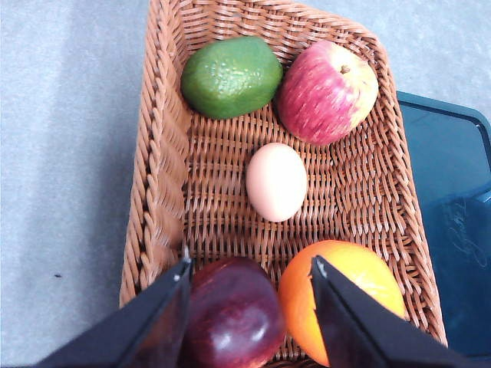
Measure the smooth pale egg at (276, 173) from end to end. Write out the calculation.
Actual size ≈ 5.8 cm
Opposite edges: (276, 142), (276, 221)
Size in pixels = 221 - 142 = 79 px
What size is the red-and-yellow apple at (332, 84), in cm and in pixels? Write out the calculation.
Actual size ≈ 7.5 cm
Opposite edges: (299, 137), (353, 53)
Size in pixels = √((353 - 299)² + (137 - 53)²) = 100 px
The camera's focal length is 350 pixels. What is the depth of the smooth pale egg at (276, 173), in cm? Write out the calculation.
Distance from the camera = focal length × actual size / size in pixels = 350 × 5.8 / 79 = 25.7 cm
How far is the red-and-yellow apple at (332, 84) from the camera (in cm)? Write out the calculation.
Distance from the camera = focal length × actual size / size in pixels = 350 × 7.5 / 100 = 26.2 cm
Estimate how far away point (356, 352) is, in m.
0.085
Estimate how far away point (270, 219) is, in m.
0.245
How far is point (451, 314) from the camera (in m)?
0.308
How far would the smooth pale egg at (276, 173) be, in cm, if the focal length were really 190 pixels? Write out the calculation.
Distance from the camera = focal length × actual size / size in pixels = 190 × 5.8 / 79 = 13.9 cm
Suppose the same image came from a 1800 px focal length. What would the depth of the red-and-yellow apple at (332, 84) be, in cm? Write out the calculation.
Distance from the camera = focal length × actual size / size in pixels = 1800 × 7.5 / 100 = 135.0 cm
